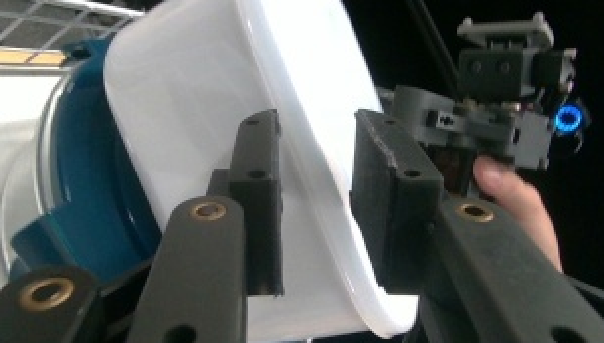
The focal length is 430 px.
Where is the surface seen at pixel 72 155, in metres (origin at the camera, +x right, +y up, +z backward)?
(-0.072, 0.005, -0.132)

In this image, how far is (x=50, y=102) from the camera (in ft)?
0.46

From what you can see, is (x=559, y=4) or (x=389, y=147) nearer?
(x=389, y=147)

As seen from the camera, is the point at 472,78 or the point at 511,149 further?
the point at 472,78

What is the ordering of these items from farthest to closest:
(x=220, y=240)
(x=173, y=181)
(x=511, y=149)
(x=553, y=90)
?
1. (x=553, y=90)
2. (x=511, y=149)
3. (x=173, y=181)
4. (x=220, y=240)

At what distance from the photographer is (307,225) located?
121 millimetres

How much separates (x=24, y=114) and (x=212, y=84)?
0.430ft

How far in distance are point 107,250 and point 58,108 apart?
0.162 feet

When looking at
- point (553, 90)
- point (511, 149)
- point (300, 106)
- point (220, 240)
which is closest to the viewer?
point (220, 240)

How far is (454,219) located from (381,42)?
1.24 meters

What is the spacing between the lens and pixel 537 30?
275mm

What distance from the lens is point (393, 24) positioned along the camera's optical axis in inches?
47.77

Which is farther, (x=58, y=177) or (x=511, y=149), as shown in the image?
(x=511, y=149)

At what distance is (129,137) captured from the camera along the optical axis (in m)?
0.14

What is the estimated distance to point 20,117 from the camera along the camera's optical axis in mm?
196

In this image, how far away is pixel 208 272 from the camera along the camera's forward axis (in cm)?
5.7

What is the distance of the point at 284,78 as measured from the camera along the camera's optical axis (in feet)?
0.37

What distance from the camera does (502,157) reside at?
245 millimetres

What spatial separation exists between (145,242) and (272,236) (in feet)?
0.25

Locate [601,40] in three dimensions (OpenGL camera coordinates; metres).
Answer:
(0.691, 0.303, -0.999)

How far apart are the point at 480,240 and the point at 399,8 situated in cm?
125.4

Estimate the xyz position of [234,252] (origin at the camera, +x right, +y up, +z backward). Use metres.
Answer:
(-0.010, -0.011, -0.061)

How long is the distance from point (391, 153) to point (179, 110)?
0.238 feet
